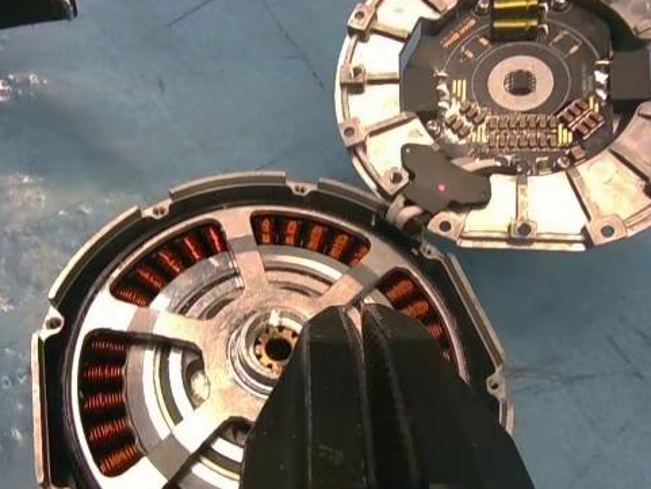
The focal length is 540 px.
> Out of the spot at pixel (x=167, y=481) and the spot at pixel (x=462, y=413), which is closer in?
Of the spot at pixel (x=462, y=413) and the spot at pixel (x=167, y=481), the one nearer the lens is the spot at pixel (x=462, y=413).
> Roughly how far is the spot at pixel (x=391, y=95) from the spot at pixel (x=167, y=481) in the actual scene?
Measured in 3D, the distance from the spot at pixel (x=391, y=95) to the spot at pixel (x=167, y=481) is 108 millimetres.
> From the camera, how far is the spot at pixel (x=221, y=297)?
By my estimate, the spot at pixel (x=221, y=297) is 114 millimetres from the camera.
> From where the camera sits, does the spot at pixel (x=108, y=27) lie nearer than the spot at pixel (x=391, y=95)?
No
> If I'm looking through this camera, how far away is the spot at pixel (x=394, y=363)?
In camera coordinates, the spot at pixel (x=394, y=363) has a depth of 75 millimetres.
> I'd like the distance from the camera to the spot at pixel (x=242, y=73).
The spot at pixel (x=242, y=73) sits 205 millimetres from the camera.
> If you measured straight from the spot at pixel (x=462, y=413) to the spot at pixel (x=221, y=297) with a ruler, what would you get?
The 3D distance between the spot at pixel (x=462, y=413) and the spot at pixel (x=221, y=297) comes to 61 millimetres.
